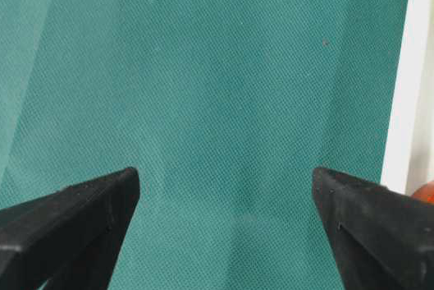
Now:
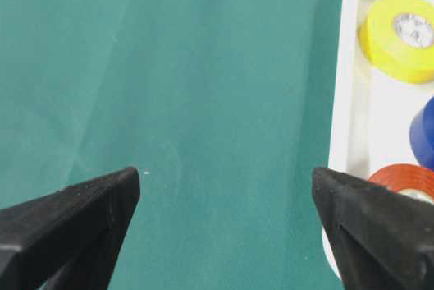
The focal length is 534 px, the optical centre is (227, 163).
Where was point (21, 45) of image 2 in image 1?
out of view
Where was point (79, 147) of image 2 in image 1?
[14, 144]
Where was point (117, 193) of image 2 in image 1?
on the gripper
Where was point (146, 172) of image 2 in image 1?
hidden
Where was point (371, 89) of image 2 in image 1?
out of view
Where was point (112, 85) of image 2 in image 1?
[61, 37]
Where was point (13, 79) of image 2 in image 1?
out of view
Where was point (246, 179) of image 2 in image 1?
[256, 186]
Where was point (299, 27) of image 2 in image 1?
out of view
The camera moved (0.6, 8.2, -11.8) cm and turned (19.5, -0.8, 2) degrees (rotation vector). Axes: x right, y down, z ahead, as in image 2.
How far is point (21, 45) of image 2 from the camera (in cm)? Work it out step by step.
Match in image 1: out of view, so can't triangulate
Estimated depth: about 36.5 cm
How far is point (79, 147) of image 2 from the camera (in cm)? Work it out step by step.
Match in image 1: (14, 144)
Lens distortion: small
With the camera's turn undone = (14, 144) rotated by (-19.5, 0.8, -2) degrees = (15, 338)
Disparity in y = 338 - 147 = 191 px
Pixels from centre = 338 - 163 = 175 px
Depth = (focal length * move down - pixels from centre * move ahead) / disparity = (534 * 8.2 - 175 * (-11.8)) / 191 = (4378.8 - (-2065)) / 191 = 6443.8 / 191 = 33.7 cm
